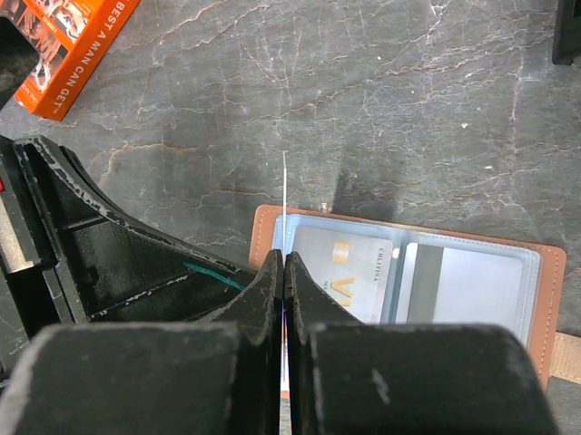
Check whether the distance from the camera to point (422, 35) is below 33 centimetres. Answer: yep
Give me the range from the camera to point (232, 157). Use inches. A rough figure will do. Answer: Approximately 9 inches.
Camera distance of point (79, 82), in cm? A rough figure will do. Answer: Looks like 28 centimetres.
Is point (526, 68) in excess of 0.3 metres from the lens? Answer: nope
